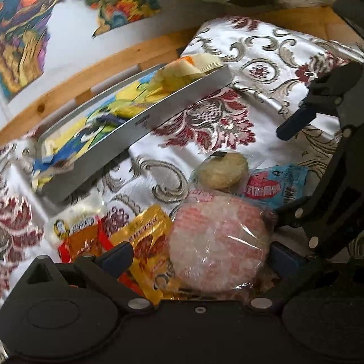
[request] In this image, is the round pink-wrapped cake at column 221, row 240 narrower than 0.05 meters? Return a boolean.
[reply] false
[request] Between the round pink-wrapped cake at column 221, row 240 and the gold packet at column 148, row 246, which is further from where the shot was taken?
[reply] the gold packet
[request] distance from camera to the grey tray at column 141, row 123?
[reply] 0.269 meters
